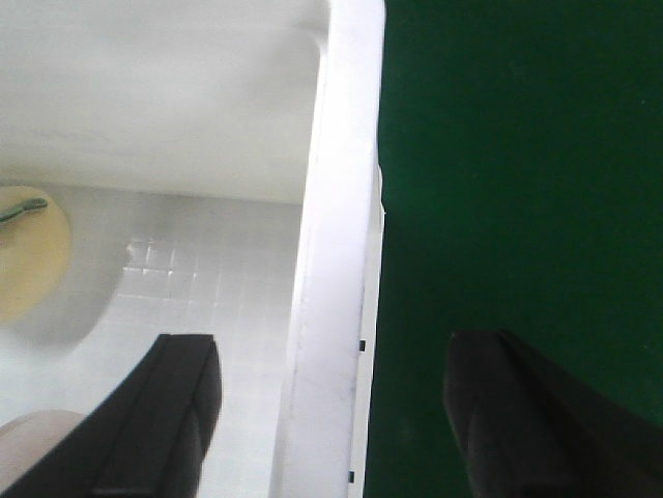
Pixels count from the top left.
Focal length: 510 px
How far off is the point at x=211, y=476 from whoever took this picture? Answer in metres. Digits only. 0.329
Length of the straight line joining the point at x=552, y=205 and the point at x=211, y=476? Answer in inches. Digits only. 11.1
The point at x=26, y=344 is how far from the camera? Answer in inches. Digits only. 13.8
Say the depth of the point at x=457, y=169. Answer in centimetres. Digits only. 35.4
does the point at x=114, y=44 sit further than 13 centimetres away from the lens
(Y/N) Y
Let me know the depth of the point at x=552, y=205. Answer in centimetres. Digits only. 34.1
